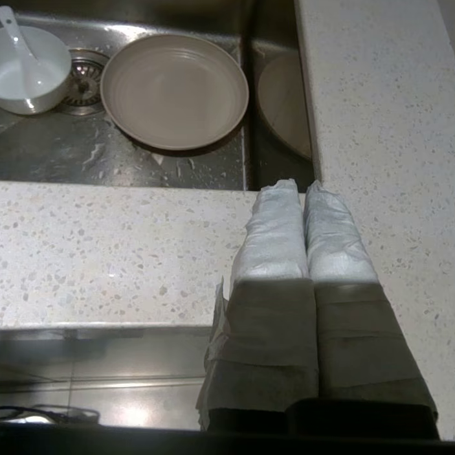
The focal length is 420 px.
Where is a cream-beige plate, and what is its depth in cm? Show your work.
Pixel: (175, 85)
Edges: (101, 92), (248, 92)
Size in pixels = 248 - 101 = 147 px
Physical size ≈ 19.9 cm
Depth = focal length · physical size / size in pixels = 420 · 19.9 / 147 = 56.9 cm
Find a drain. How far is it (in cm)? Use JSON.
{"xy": [83, 99], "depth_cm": 57.2}
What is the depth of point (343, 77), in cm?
38.5
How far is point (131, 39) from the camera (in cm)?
62.8
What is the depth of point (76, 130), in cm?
55.1
